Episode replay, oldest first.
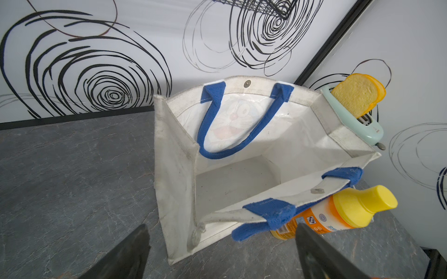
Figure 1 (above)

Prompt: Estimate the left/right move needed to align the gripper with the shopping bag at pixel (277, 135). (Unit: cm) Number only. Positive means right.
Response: 14.1

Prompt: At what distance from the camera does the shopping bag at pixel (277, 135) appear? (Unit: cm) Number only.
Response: 39.1

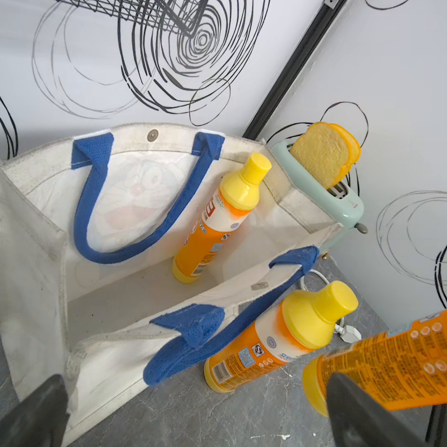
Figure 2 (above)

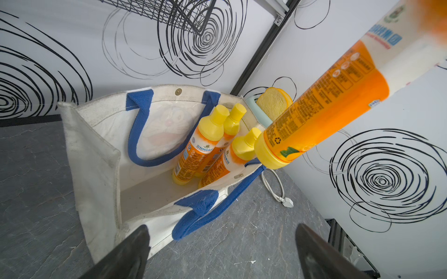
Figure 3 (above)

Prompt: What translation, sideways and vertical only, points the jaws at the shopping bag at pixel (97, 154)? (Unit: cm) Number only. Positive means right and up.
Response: [-13.1, 0.3]

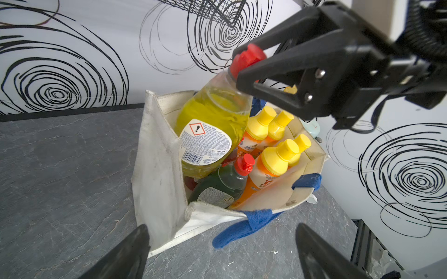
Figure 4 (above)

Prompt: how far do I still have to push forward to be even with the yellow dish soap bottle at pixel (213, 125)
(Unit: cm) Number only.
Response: 10.2

